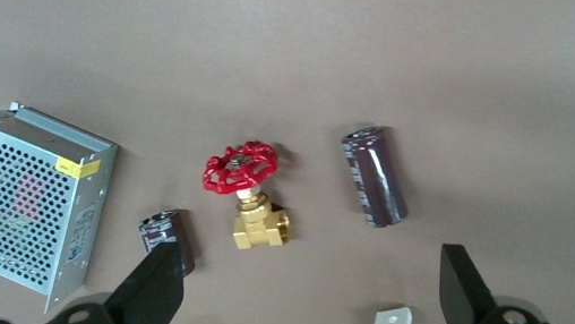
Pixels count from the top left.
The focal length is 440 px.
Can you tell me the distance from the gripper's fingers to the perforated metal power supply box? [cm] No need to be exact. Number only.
26

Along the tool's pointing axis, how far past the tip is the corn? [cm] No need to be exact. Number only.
not in this picture

